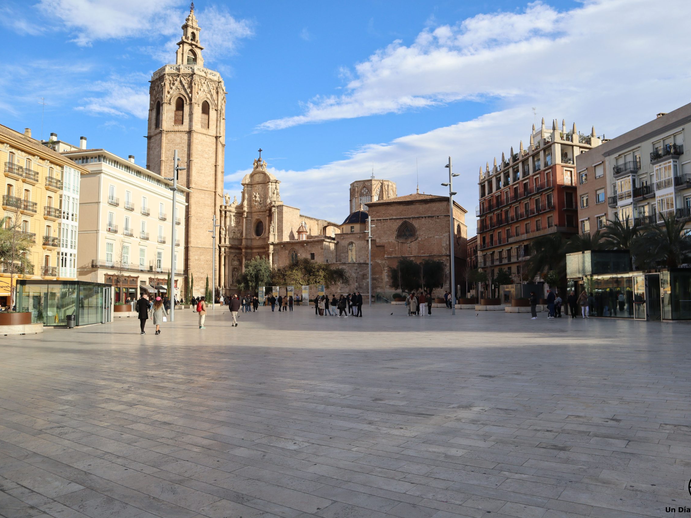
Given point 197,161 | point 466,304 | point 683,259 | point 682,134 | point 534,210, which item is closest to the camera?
point 683,259

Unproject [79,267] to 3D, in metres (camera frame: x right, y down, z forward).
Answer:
(-20.80, 0.69, 41.94)

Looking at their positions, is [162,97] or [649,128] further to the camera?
[162,97]

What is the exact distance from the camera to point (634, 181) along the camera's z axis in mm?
35045

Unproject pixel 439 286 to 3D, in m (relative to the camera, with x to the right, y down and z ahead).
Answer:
(11.26, 3.25, 62.86)

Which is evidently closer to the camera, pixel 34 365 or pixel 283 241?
pixel 34 365

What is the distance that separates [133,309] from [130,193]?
1206 centimetres

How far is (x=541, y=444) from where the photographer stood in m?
3.99

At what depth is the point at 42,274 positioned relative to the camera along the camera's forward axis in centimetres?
3385

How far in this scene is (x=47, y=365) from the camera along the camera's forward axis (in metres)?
9.12

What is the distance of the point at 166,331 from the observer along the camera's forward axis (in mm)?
18427

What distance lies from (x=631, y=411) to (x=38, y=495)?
4883 mm

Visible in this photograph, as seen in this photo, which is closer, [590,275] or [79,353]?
[79,353]

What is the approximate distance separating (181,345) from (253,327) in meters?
7.29

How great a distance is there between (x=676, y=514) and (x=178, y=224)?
55.0 metres

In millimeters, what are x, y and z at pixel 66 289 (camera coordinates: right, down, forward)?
(-10240, 1104, 19652)

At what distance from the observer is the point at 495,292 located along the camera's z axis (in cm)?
5775

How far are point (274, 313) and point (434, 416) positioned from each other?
109ft

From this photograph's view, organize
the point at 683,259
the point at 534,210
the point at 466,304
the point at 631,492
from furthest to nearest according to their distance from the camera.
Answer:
the point at 534,210 > the point at 466,304 > the point at 683,259 > the point at 631,492

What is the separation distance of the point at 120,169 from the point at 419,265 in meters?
34.4

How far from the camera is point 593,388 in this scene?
241 inches

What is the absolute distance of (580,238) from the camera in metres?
31.1

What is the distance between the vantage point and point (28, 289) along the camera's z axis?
61.5 ft
